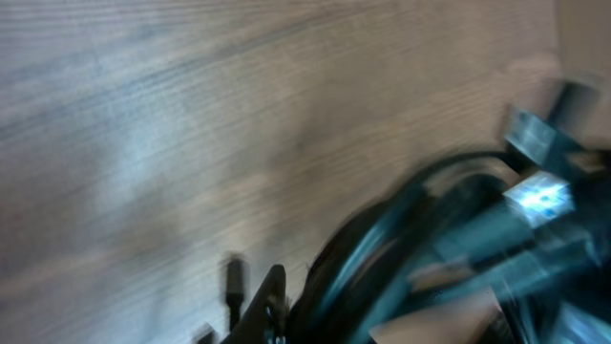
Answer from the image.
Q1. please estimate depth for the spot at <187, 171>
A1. Approximately 22.6 centimeters.

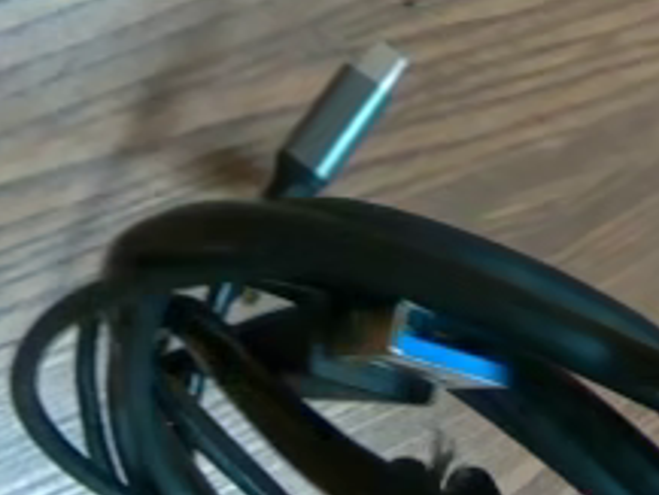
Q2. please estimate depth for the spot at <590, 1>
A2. Approximately 31.5 centimeters.

